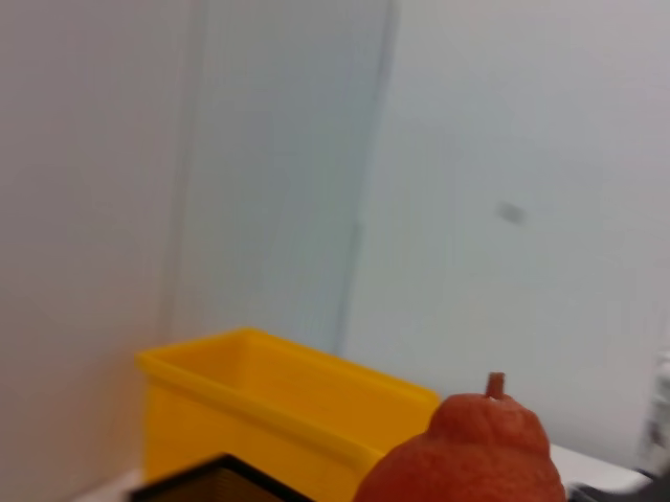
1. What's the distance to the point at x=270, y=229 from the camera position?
26.6 inches
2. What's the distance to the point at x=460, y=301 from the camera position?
34.1 inches
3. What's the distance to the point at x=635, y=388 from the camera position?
31.4 inches
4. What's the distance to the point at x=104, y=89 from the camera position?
17.1 inches
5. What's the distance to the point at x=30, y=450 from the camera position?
17.4 inches
